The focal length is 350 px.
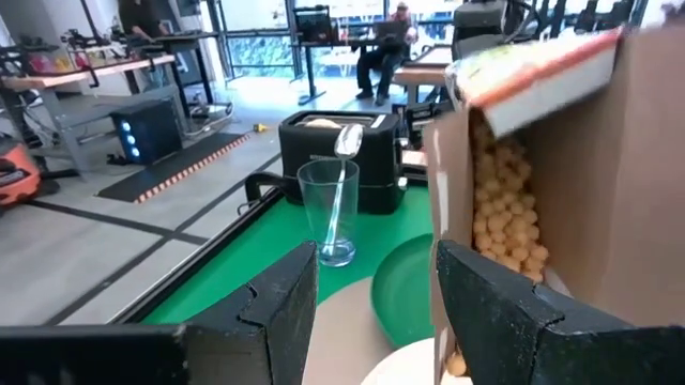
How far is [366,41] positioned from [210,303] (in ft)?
12.457

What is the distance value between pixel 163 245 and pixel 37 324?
0.657 metres

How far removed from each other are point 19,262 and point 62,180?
49.38 inches

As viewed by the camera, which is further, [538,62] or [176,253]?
[176,253]

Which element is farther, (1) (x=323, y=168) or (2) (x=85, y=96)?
(2) (x=85, y=96)

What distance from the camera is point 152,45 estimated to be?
347.8 centimetres

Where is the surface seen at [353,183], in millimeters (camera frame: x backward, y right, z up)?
(-481, 11, 17)

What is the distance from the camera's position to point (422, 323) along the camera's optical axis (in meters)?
0.412

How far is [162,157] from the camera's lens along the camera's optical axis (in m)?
3.296

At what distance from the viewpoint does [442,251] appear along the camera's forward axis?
0.101 meters

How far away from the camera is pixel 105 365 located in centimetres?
3.6

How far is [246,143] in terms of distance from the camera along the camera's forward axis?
3516 millimetres

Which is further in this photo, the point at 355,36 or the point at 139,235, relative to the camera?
the point at 355,36

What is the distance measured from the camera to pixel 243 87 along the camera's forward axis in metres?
5.252

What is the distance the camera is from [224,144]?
11.527 feet

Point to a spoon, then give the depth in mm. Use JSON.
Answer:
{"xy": [343, 170], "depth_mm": 516}

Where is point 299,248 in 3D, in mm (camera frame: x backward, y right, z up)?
(-99, -13, -15)

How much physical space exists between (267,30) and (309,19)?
860 millimetres
